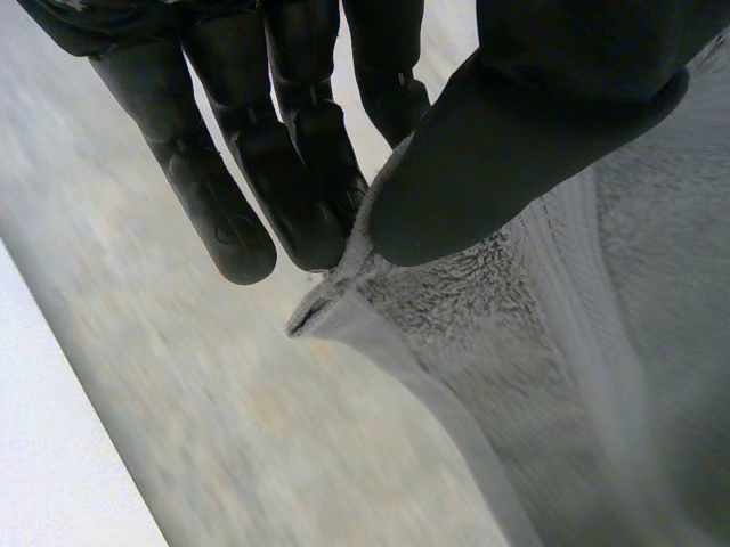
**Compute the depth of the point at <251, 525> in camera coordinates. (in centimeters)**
Close to 51.2 cm.

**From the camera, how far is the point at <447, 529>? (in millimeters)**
Roughly 478 mm.

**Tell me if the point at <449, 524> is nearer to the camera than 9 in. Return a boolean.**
False

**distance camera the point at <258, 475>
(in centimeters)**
Maybe 52.3 cm.

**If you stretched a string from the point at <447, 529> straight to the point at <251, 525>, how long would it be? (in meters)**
About 0.223 m.

